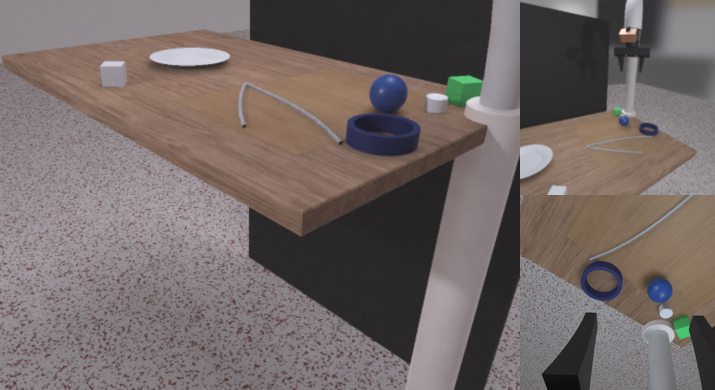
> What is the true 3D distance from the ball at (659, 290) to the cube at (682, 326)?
0.14m
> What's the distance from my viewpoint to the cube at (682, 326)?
0.50m
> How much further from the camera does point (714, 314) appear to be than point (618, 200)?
0.14m
